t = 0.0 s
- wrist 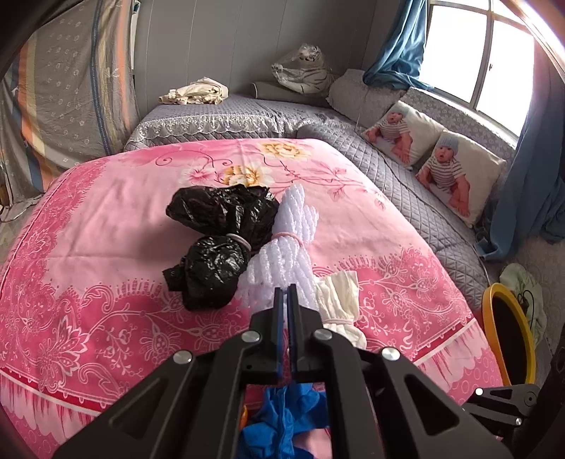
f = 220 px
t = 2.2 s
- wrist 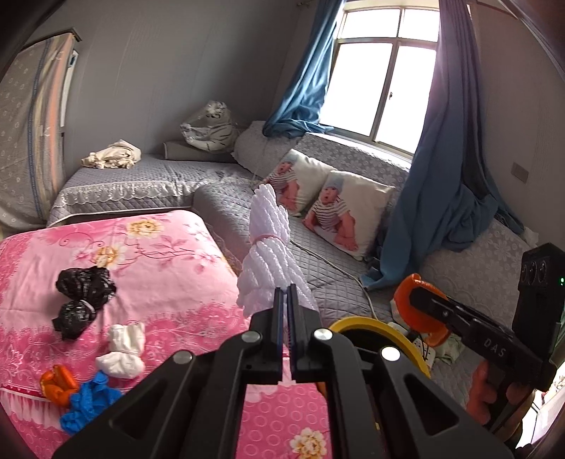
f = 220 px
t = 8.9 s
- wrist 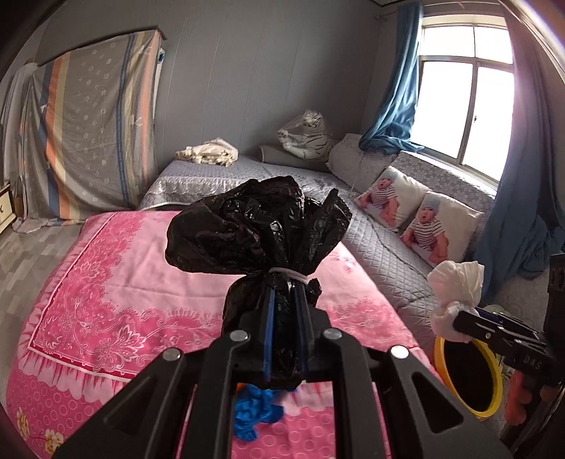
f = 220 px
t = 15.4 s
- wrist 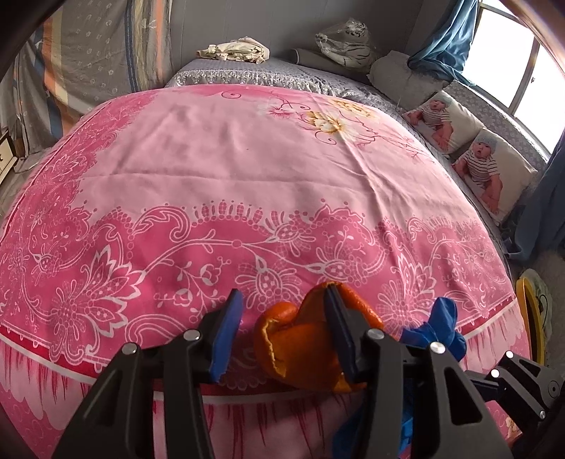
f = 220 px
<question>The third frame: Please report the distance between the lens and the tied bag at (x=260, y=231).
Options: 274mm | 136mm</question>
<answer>136mm</answer>
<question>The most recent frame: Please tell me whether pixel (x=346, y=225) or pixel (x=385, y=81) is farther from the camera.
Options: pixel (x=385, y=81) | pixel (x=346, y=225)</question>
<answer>pixel (x=385, y=81)</answer>
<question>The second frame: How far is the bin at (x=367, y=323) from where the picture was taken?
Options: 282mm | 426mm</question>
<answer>426mm</answer>
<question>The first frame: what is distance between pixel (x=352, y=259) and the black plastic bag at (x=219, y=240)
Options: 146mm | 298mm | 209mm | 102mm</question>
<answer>146mm</answer>
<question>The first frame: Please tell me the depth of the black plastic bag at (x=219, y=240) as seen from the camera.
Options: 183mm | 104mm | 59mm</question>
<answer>183mm</answer>
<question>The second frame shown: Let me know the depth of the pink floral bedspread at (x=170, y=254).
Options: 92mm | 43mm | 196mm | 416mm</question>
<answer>416mm</answer>
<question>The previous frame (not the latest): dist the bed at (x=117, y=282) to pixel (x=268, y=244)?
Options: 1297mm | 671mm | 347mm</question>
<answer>347mm</answer>
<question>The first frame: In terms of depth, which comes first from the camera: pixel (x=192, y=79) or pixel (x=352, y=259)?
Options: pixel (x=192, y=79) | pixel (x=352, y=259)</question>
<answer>pixel (x=352, y=259)</answer>
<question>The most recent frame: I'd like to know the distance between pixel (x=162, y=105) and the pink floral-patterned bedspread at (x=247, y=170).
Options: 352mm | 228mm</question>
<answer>228mm</answer>
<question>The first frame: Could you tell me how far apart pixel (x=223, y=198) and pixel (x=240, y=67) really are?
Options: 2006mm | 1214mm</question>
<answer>2006mm</answer>
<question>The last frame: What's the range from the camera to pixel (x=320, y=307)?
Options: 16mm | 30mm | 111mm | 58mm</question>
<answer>111mm</answer>
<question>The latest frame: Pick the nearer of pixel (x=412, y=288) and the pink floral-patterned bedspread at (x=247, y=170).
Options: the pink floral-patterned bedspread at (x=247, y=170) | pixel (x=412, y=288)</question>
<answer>pixel (x=412, y=288)</answer>
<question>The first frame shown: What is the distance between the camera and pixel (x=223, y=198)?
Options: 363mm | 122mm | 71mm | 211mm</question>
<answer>211mm</answer>
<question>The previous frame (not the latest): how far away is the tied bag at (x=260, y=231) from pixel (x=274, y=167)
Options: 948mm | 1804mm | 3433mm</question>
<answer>1804mm</answer>
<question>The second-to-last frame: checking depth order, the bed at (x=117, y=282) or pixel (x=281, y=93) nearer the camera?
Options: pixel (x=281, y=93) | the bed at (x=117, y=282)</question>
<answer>the bed at (x=117, y=282)</answer>
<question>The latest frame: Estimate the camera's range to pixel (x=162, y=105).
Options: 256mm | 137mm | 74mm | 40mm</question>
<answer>256mm</answer>
